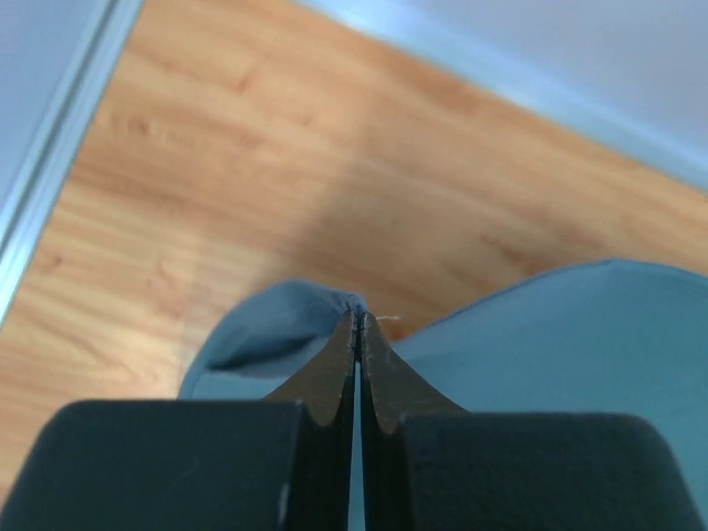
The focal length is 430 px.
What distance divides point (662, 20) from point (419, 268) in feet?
0.825

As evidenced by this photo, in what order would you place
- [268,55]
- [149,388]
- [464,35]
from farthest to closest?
[464,35] > [268,55] > [149,388]

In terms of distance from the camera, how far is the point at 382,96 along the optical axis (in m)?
0.380

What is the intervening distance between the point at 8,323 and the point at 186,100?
0.715 ft

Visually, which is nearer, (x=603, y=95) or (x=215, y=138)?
(x=215, y=138)

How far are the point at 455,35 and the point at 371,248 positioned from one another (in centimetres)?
20.9

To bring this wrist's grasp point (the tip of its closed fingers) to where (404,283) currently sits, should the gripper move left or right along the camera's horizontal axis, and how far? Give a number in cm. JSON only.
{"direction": "right", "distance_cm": 3.8}

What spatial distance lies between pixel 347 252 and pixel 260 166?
102 mm

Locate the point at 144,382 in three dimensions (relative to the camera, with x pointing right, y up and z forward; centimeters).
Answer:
(-16.9, -8.8, 33.4)

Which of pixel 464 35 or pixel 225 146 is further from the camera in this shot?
pixel 464 35

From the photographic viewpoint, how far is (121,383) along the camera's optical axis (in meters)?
0.331

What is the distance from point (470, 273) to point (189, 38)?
31.0 centimetres

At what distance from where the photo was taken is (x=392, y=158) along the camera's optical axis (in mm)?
379

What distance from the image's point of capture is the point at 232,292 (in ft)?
1.146

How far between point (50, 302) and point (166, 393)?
11.1 centimetres

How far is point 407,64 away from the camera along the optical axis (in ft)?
1.265

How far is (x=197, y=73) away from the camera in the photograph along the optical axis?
13.84 inches

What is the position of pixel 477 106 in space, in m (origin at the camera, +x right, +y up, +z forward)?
(0.107, 0.149, 0.396)

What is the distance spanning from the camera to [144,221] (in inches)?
13.36

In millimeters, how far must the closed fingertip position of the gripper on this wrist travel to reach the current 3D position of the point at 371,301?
221

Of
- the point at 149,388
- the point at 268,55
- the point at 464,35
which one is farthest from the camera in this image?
the point at 464,35

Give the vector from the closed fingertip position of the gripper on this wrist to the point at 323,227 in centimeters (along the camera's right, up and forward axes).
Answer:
(-3.1, 5.5, 21.6)

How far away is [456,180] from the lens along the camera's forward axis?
0.389m

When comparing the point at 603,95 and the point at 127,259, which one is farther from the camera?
the point at 603,95

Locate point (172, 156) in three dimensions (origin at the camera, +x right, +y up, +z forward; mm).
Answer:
(-152, 90, 345)

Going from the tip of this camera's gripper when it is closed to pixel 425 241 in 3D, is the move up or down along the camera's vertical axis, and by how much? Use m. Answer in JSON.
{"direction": "up", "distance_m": 0.044}

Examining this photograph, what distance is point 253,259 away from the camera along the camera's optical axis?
0.354 m
